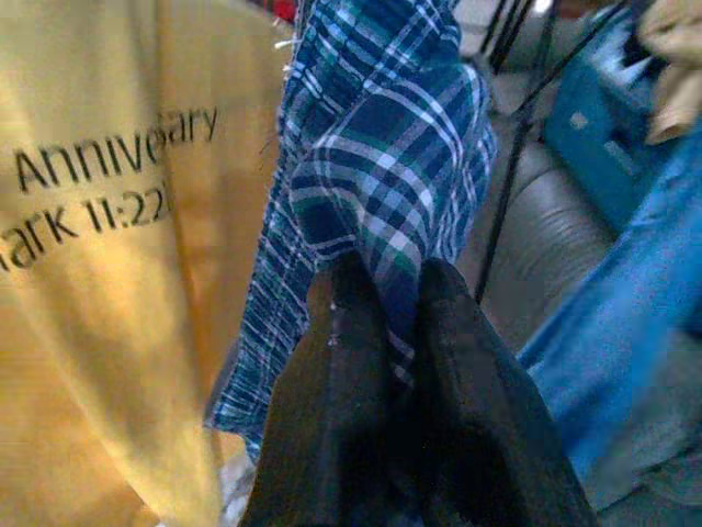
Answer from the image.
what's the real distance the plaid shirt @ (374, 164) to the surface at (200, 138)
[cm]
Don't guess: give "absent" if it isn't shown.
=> 23.6 cm
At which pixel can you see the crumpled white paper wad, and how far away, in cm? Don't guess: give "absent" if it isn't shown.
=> absent
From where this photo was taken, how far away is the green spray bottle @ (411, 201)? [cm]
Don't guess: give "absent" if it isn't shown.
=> absent
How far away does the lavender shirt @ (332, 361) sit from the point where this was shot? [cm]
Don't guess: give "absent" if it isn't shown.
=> absent
